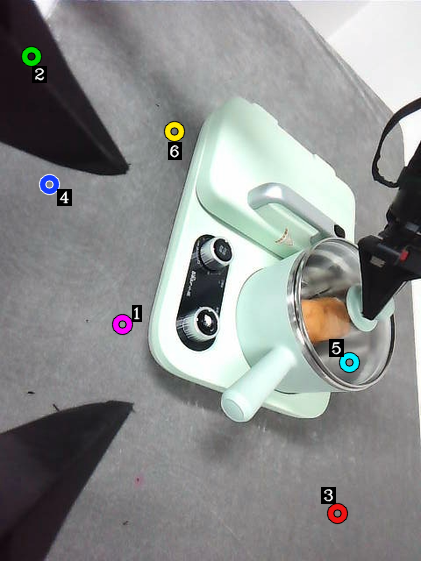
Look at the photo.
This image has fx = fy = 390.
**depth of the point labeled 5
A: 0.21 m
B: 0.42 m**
B

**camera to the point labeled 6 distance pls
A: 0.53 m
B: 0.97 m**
A

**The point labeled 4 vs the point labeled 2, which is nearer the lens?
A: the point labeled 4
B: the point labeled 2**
B

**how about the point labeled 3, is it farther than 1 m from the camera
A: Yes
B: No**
B

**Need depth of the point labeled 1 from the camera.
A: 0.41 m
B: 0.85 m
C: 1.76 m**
A

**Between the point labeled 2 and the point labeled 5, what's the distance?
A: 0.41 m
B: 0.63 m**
A

